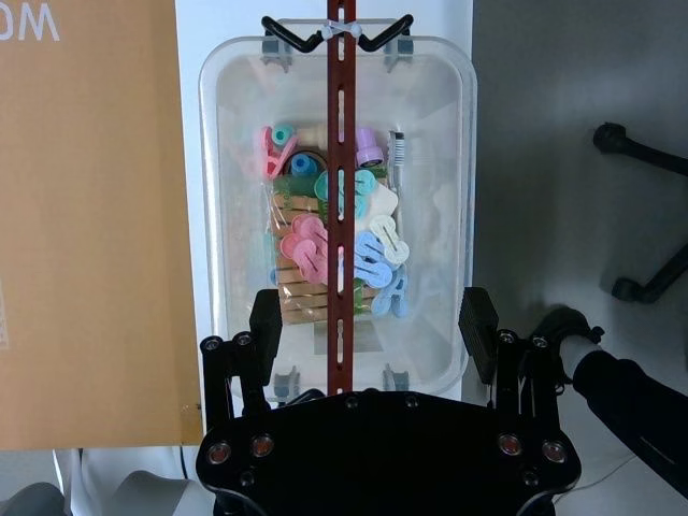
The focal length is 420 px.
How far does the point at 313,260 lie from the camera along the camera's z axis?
40.3 cm

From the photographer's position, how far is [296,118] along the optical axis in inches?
16.97

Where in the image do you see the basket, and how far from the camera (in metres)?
(225,160), 0.312 metres

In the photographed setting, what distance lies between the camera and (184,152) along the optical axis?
46.8 cm

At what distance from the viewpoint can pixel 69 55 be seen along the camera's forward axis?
44.7cm

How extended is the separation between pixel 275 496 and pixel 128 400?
495 millimetres

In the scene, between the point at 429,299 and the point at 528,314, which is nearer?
the point at 429,299

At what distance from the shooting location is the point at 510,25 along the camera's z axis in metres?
0.918

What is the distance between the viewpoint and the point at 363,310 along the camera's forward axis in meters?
0.442

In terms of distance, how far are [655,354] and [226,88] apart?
1.274m

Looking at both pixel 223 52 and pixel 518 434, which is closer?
pixel 518 434

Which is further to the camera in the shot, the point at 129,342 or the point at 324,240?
the point at 129,342

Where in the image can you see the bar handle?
[339,160]

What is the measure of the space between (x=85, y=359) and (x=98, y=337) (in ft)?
0.109

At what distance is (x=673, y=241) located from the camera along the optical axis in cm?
104.7

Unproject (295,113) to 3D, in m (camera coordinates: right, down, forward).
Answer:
(-0.048, -0.148, 0.429)

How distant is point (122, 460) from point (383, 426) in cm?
70.7

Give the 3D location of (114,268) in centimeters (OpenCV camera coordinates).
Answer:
(-26.4, 1.1, 48.8)

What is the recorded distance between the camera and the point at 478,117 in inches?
37.51
